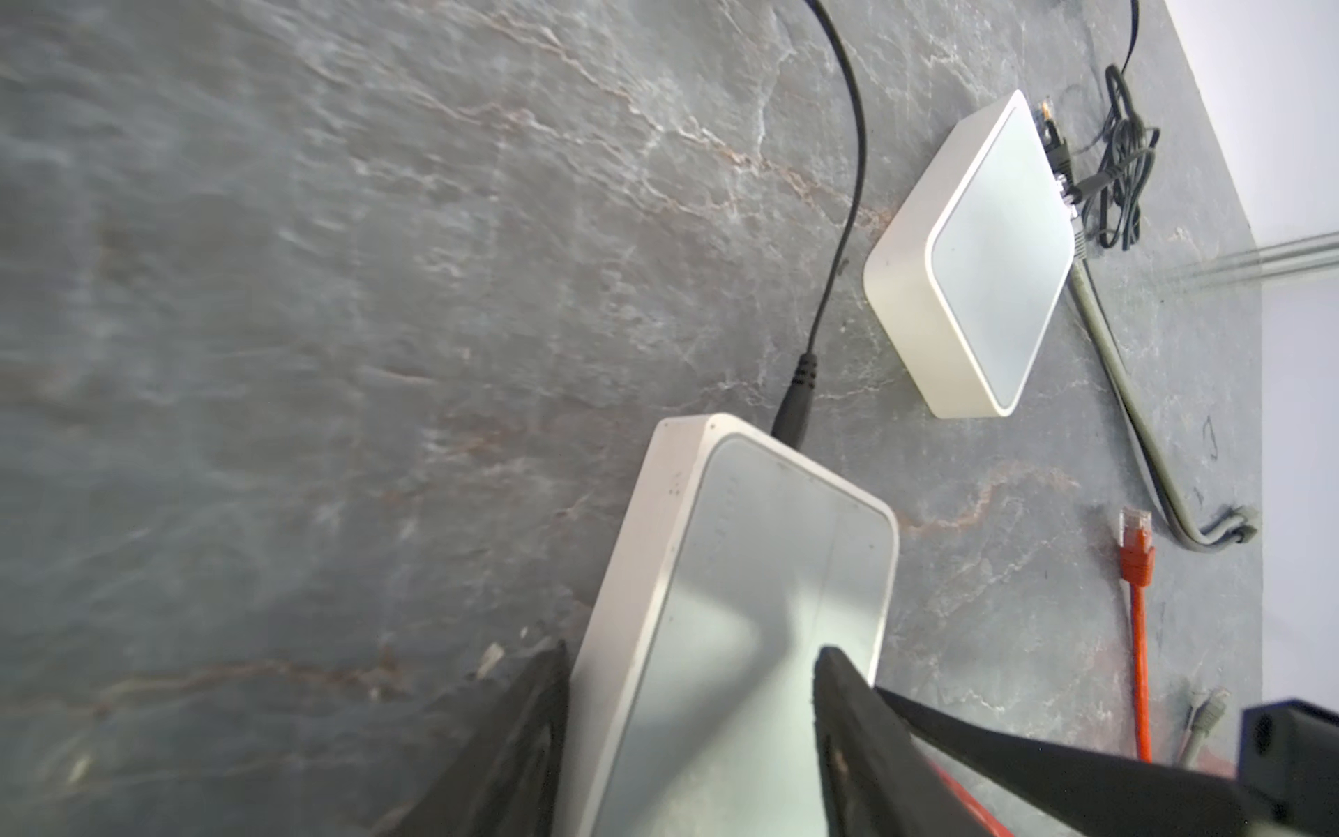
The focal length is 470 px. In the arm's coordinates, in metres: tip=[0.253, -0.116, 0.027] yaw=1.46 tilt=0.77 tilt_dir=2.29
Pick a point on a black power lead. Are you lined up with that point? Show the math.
Black power lead: at (797, 377)
Going straight down, the gripper lands at: (674, 684)
Gap right in the picture ≈ 0.051 m
Gap up in the picture ≈ 0.063 m
Picture right, in the arm's axes = (cos(yaw), sin(yaw)) = (cos(1.46), sin(1.46)) = (0.111, 0.994)
Picture up, in the arm's axes = (-sin(yaw), cos(yaw)) = (-0.994, 0.111)
Move = gap right × picture right + gap up × picture up = 0.051 × (0.111, 0.994) + 0.063 × (-0.994, 0.111) = (-0.057, 0.058) m
Target = tip + move = (0.253, -0.116) + (-0.057, 0.058) = (0.196, -0.058) m
Length of the move = √((-0.057)² + 0.058²) = 0.081 m
Lined up (within 0.02 m)? 0.081 ≥ 0.02, so no
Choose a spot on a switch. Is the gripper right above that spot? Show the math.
Switch: at (724, 566)
Going straight down, the gripper lands at: (674, 684)
Gap right in the picture ≈ 0.009 m
Gap up in the picture ≈ 0.021 m
Picture right, in the arm's axes = (cos(yaw), sin(yaw)) = (cos(1.46), sin(1.46)) = (0.111, 0.994)
Picture up, in the arm's axes = (-sin(yaw), cos(yaw)) = (-0.994, 0.111)
Move = gap right × picture right + gap up × picture up = 0.009 × (0.111, 0.994) + 0.021 × (-0.994, 0.111) = (-0.020, 0.011) m
Target = tip + move = (0.253, -0.116) + (-0.020, 0.011) = (0.233, -0.105) m
Length of the move = √((-0.020)² + 0.011²) = 0.023 m
Lined up (within 0.02 m)? 0.023 ≥ 0.02, so no
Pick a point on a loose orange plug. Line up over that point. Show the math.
Loose orange plug: at (1135, 552)
Going straight down, the gripper lands at: (674, 684)
Gap right in the picture ≈ 0.320 m
Gap up in the picture ≈ -0.013 m, after correcting for the viewing angle (in raw pixels, the point is above the landing spot)
Picture right, in the arm's axes = (cos(yaw), sin(yaw)) = (cos(1.46), sin(1.46)) = (0.111, 0.994)
Picture up, in the arm's axes = (-sin(yaw), cos(yaw)) = (-0.994, 0.111)
Move = gap right × picture right + gap up × picture up = 0.320 × (0.111, 0.994) + (-0.013) × (-0.994, 0.111) = (0.048, 0.317) m
Target = tip + move = (0.253, -0.116) + (0.048, 0.317) = (0.301, 0.201) m
Length of the move = √(0.048² + 0.317²) = 0.321 m
Lined up before the move (within 0.02 m)? 0.321 ≥ 0.02, so no
